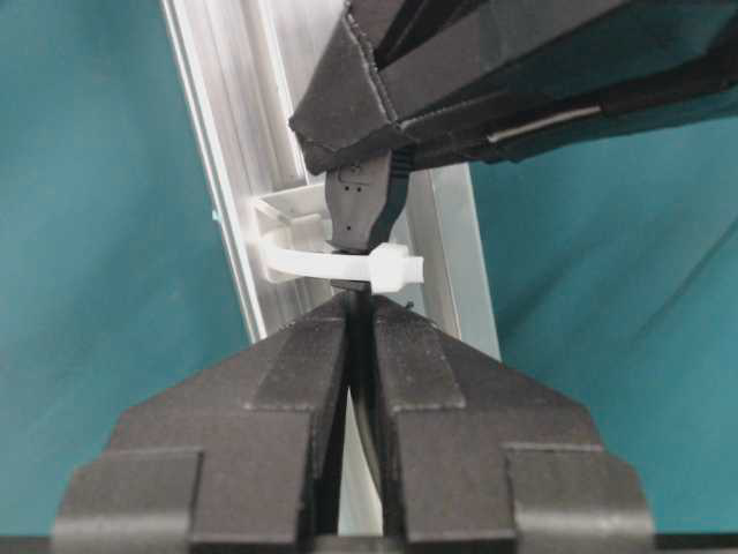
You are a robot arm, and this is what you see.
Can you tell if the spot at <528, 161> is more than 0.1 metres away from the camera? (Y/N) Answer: Y.
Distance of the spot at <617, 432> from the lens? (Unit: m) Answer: 0.256 metres.
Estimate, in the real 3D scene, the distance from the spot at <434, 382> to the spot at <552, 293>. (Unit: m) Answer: 0.150 metres.
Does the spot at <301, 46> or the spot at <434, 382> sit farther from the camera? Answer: The spot at <301, 46>.
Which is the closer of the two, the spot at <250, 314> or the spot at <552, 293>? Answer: The spot at <250, 314>.
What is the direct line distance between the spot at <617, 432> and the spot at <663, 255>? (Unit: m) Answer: 0.061 metres.
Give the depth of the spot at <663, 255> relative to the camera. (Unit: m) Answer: 0.247 metres.
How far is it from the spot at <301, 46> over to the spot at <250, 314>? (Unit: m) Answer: 0.066 metres.
